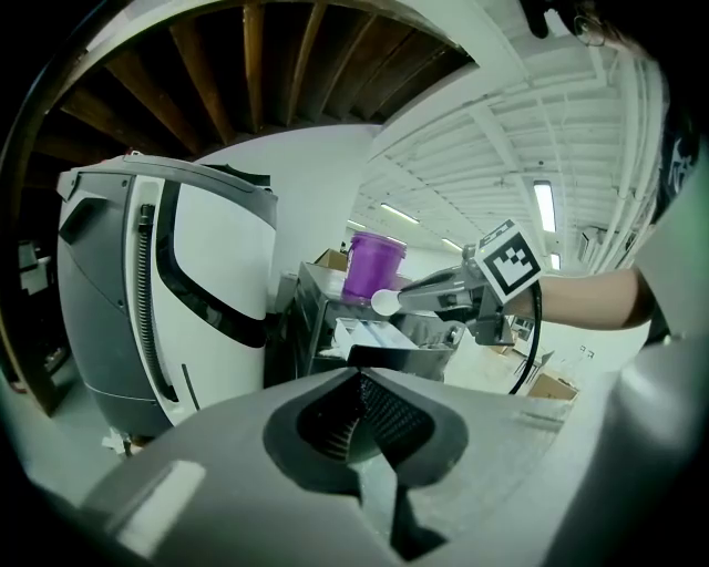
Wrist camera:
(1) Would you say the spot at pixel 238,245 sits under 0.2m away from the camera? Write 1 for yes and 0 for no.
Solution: 0
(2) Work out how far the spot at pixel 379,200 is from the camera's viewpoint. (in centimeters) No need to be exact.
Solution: 401cm.
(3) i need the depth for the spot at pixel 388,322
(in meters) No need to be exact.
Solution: 0.42m.
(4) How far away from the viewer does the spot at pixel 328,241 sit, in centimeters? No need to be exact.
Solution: 180cm.
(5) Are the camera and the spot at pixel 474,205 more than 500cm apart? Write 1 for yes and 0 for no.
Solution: 0
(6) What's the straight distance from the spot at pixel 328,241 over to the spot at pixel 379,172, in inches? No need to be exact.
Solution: 77in.
